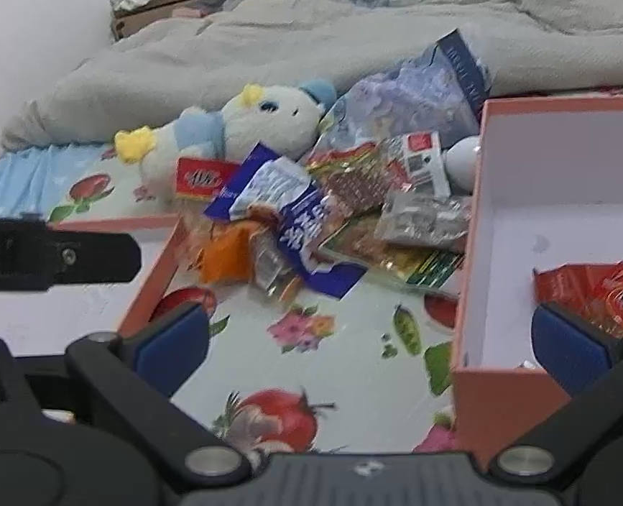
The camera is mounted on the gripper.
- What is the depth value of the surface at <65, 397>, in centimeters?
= 8.7
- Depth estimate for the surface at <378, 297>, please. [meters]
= 0.454
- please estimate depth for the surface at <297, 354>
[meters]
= 0.422
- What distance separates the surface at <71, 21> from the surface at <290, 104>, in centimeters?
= 142.7
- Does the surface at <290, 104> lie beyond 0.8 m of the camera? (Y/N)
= N
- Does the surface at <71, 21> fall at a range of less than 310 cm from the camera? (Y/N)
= Y
